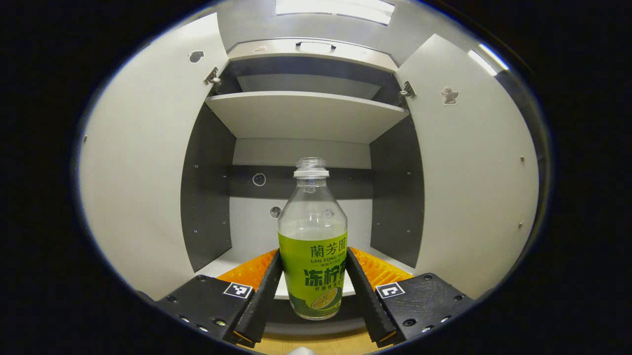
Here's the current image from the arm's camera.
Q: What's the camera depth reading for the surface at (331, 276)? Reply in plain English.
A: Estimated at 10.7 cm.
Q: Pick the nearer of the surface at (387, 175) and the surface at (317, 165). Reply in plain English.
A: I'd say the surface at (317, 165).
Q: Judge whether the bottle located at (312, 246) lies more than 20 cm away from the camera.
A: Nope
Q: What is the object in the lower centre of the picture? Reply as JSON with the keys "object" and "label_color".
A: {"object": "bottle", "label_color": "green"}
Q: Is the distance from the camera to the surface at (251, 190) greater than the distance to the surface at (320, 237)?
A: Yep
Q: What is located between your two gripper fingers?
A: A clear bottle with a green label
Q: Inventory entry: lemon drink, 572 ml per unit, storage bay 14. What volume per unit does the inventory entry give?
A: 572 ml
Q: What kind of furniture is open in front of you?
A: A cabinet with its doors open
